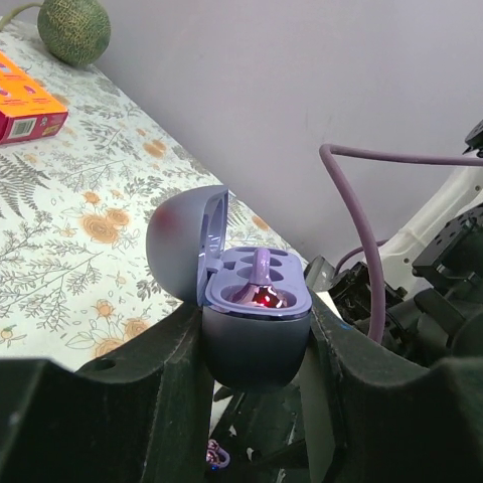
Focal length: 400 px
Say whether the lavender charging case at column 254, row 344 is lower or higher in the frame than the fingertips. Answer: Lower
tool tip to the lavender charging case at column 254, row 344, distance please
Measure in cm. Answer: Approximately 6.0cm
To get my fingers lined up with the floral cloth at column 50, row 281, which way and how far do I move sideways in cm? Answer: Left 19.2cm
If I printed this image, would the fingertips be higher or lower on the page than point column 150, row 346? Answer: Higher
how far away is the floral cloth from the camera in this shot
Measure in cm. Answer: Approximately 35.9cm
